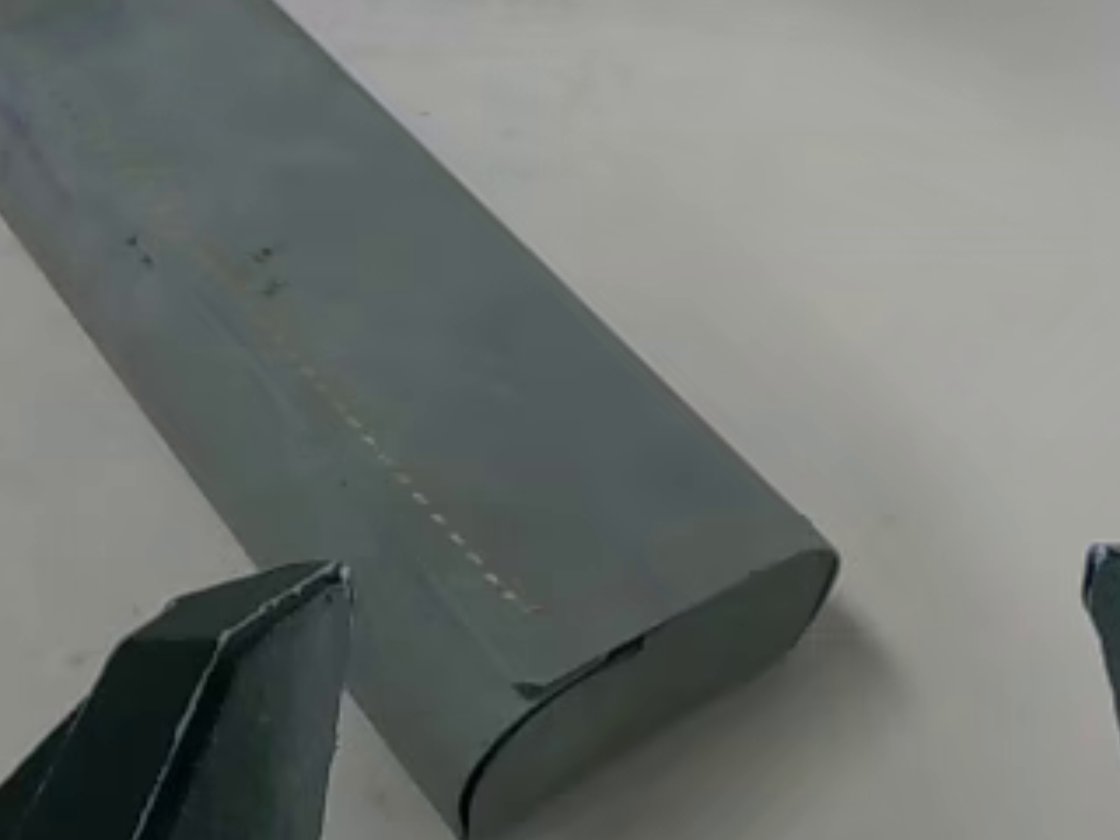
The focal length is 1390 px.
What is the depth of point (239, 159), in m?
0.180
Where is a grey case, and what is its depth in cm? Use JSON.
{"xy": [358, 362], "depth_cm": 15.8}
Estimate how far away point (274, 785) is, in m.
0.085
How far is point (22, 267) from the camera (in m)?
0.201
